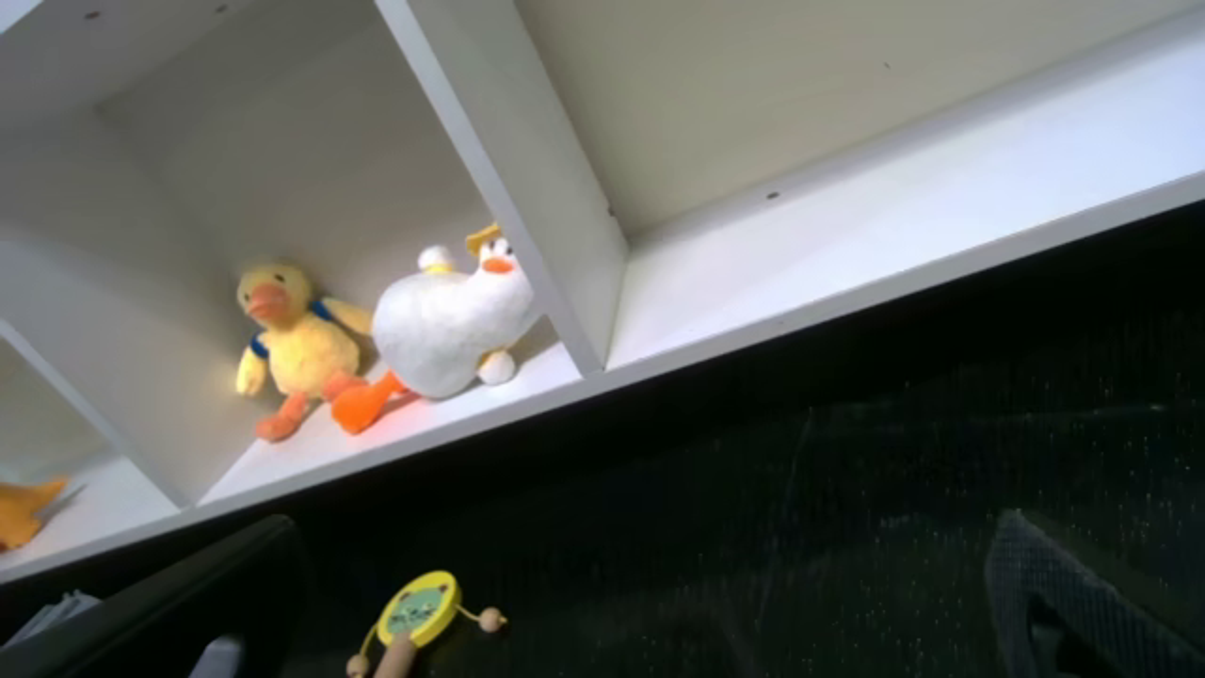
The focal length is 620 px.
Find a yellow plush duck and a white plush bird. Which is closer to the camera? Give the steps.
Yellow plush duck: at (304, 349), depth: about 46.3 cm
White plush bird: at (454, 317), depth: about 34.8 cm
Depths: 34.8 < 46.3
Closer to the camera: white plush bird
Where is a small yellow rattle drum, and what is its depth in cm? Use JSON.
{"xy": [424, 605], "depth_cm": 35.0}
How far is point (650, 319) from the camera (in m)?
0.35
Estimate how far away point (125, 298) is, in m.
0.43
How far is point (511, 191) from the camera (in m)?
0.29
